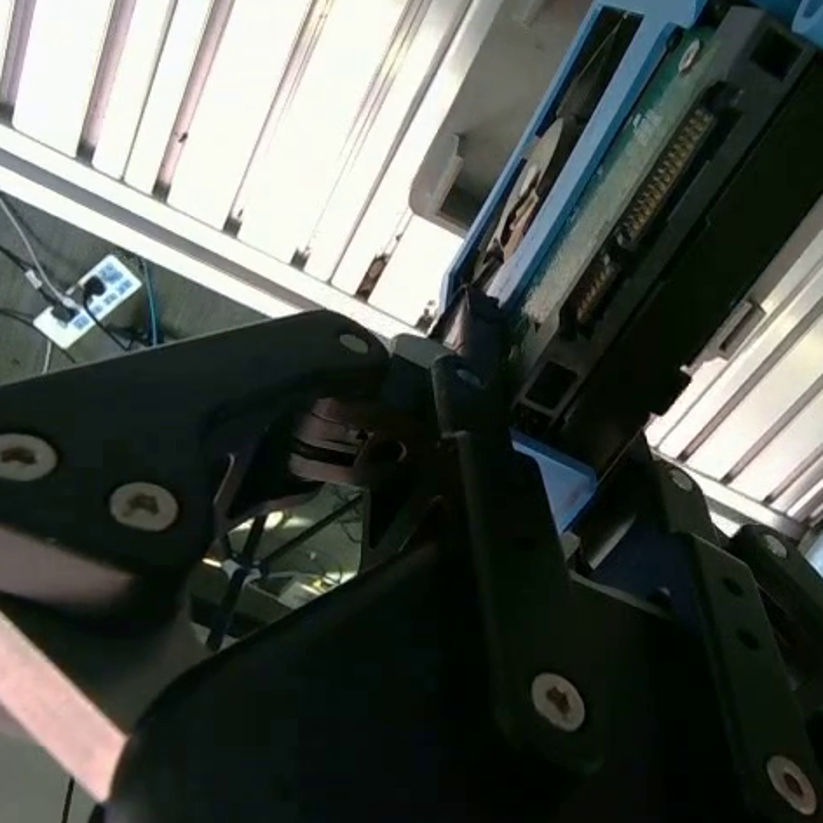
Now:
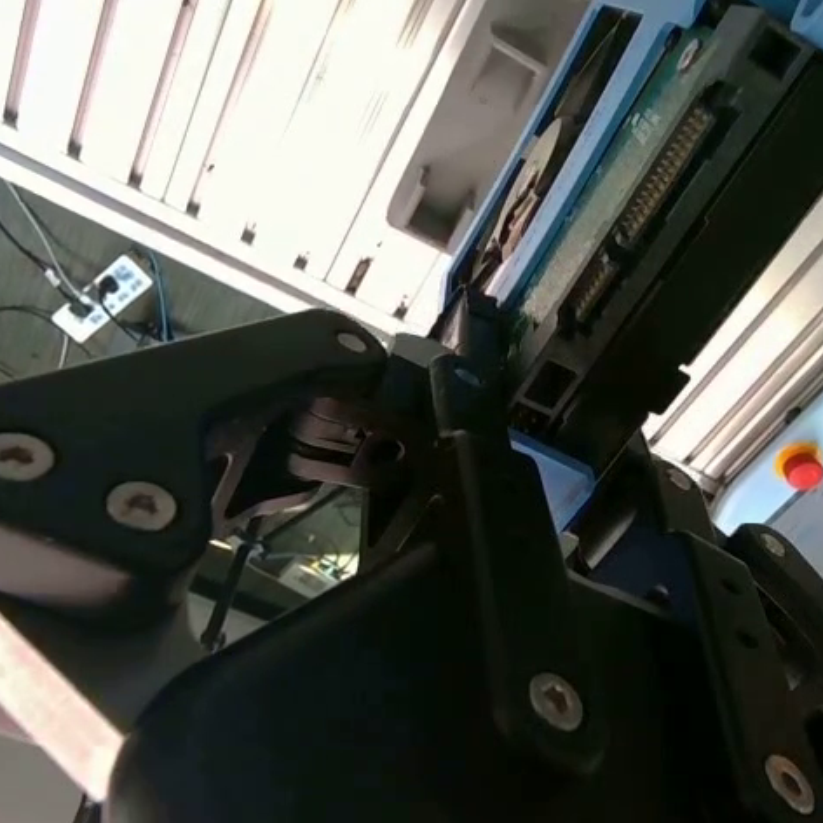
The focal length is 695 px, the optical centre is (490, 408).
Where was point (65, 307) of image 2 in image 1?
[47, 311]
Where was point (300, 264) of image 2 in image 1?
[299, 261]
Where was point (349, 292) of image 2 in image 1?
[361, 295]
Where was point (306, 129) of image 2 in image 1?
[304, 87]
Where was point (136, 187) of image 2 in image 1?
[87, 164]
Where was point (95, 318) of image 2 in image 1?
[79, 322]
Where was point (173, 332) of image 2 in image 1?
[163, 336]
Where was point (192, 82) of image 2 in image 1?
[155, 23]
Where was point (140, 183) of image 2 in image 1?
[92, 159]
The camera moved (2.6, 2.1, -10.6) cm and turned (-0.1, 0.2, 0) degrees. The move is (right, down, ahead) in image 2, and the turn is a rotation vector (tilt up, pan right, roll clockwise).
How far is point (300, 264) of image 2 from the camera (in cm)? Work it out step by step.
Same point in image 1: (299, 261)
Lens distortion: small
With the camera's turn undone = (299, 261) rotated by (0.1, -0.2, 0) degrees = (296, 260)
Shift in x = 296 − 300 = -4 px, too small to triangulate
Estimated depth ≈ 50.4 cm
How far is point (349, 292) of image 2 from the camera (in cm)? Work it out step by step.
Same point in image 1: (361, 295)
Lens distortion: small
With the camera's turn undone = (361, 295) rotated by (0.1, -0.2, 0) degrees = (358, 294)
Shift in x = 358 − 349 = 9 px, too small to triangulate
Estimated depth ≈ 51.6 cm
